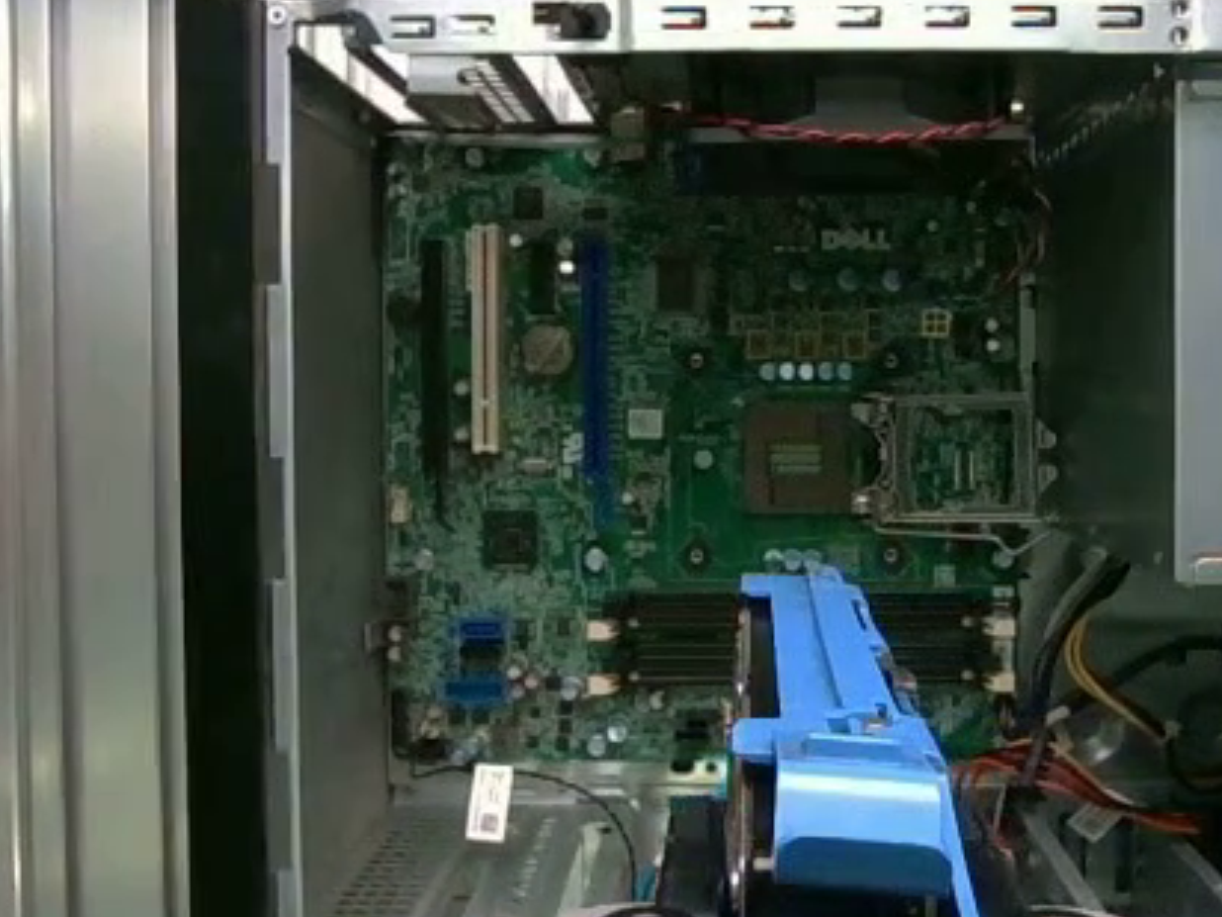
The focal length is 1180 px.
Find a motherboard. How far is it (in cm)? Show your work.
Location: (686, 369)
Edge pixels: (390, 452), (1039, 459)
Span in the image = √((1039 - 390)² + (459 - 452)²) = 649 px
Physical span ≈ 24.7 cm
Distance from the camera = focal length × physical span / span in the image = 1180 × 24.7 / 649 = 44.9 cm
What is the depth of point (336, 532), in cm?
40.5
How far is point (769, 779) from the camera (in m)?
0.137
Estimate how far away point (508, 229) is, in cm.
45.0
